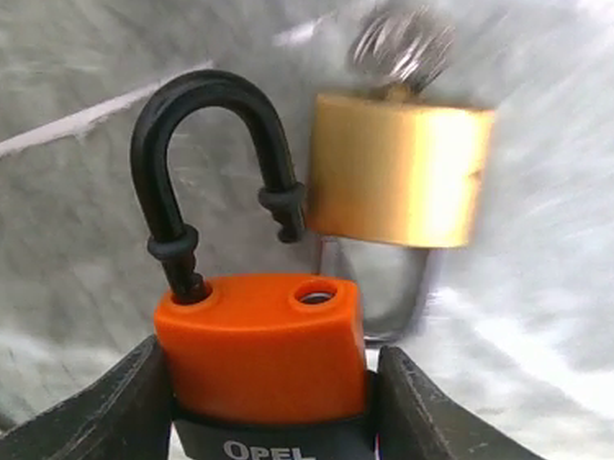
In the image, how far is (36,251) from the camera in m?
0.168

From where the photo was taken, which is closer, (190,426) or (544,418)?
(190,426)

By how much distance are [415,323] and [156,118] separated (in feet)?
0.286

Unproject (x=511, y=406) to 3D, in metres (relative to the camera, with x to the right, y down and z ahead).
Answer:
(0.057, 0.049, 0.173)

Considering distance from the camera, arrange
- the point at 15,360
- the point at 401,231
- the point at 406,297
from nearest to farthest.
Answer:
the point at 401,231 < the point at 406,297 < the point at 15,360

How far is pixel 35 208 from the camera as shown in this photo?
16.3 cm

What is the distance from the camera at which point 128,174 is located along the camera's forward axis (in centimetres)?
15.7

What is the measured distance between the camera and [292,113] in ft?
0.482

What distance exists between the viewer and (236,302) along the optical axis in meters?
0.130

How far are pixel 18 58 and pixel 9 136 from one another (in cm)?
1.9

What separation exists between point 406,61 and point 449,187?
0.029 meters

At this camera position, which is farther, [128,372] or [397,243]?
[397,243]

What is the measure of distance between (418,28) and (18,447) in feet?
0.356

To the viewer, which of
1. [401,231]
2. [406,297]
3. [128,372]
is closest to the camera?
[128,372]

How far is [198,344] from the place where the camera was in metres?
0.124

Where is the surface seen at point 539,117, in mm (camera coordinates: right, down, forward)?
(51, -24, 142)

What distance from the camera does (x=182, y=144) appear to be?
15.2 cm

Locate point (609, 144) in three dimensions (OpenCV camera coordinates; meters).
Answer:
(0.067, -0.019, 0.143)

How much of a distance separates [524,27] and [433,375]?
90mm

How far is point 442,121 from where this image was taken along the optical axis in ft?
0.427

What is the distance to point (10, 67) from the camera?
5.86 inches

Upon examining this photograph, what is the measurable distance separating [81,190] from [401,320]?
8.7 centimetres
